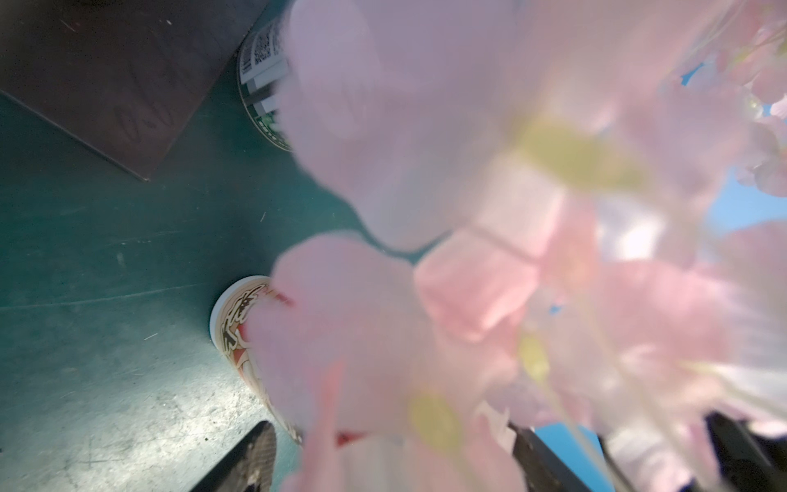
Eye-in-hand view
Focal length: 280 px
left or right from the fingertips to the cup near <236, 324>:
left
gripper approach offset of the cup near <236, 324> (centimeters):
7
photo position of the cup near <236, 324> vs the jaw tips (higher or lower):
higher
